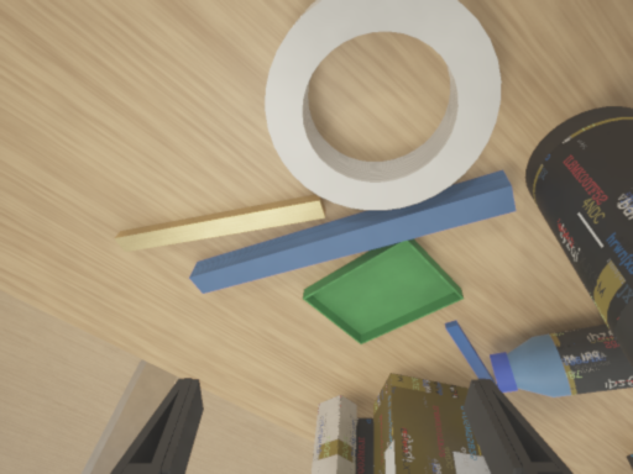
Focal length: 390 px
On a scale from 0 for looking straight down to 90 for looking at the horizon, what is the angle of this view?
roughly 39°
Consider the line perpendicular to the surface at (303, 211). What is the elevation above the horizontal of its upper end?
roughly 90°
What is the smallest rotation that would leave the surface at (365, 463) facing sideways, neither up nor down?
roughly 0°
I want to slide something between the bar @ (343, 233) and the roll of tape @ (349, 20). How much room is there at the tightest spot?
roughly 1 cm
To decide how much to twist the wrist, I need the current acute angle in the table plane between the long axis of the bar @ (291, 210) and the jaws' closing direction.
roughly 18°
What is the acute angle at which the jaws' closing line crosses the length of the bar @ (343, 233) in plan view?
roughly 26°
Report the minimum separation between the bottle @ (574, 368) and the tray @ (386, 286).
roughly 7 cm
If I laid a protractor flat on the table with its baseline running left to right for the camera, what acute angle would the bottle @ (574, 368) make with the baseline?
roughly 26°
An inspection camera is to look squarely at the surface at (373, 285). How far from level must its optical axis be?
roughly 90°
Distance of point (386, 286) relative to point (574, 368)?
roughly 14 cm
